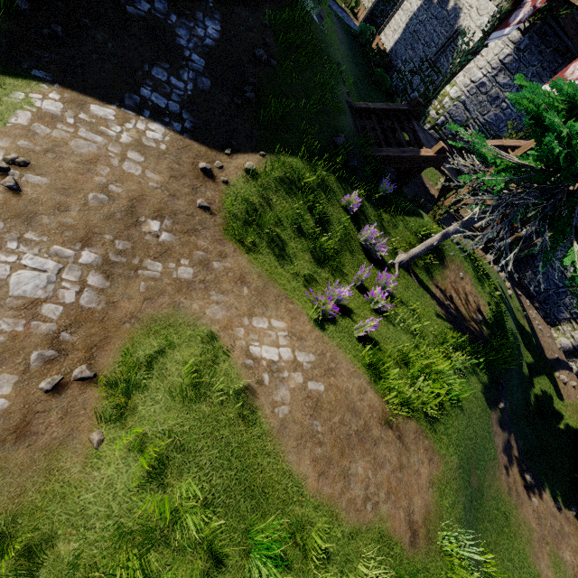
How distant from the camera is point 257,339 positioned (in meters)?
5.43

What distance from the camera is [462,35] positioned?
38.2ft

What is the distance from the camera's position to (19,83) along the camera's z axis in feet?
17.4

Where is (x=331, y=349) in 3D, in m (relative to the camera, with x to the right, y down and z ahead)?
(0.89, 1.24, 5.98)

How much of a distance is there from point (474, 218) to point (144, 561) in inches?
375

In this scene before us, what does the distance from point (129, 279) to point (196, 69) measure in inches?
226

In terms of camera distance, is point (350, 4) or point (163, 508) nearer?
point (163, 508)

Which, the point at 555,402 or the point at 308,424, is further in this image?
the point at 555,402

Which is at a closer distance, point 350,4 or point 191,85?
point 191,85

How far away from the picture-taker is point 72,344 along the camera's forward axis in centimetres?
421

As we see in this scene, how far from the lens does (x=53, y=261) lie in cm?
441

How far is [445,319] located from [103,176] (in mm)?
10076

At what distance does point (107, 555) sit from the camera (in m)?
3.18

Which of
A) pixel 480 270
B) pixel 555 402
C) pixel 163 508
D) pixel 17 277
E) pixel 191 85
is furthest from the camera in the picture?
pixel 555 402

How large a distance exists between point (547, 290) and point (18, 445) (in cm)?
2165

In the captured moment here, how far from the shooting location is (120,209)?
526cm

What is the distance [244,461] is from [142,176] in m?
5.46

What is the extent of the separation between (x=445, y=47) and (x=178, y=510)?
2835cm

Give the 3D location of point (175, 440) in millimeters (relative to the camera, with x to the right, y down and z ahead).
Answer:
(-1540, 2056, 3928)

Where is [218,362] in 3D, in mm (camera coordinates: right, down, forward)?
(-1190, 1236, 4852)

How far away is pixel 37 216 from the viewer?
4.53 meters

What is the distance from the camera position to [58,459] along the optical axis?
3.62 meters

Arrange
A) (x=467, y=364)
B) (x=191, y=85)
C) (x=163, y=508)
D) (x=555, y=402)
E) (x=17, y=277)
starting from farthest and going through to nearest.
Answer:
(x=555, y=402) > (x=467, y=364) > (x=191, y=85) > (x=17, y=277) > (x=163, y=508)
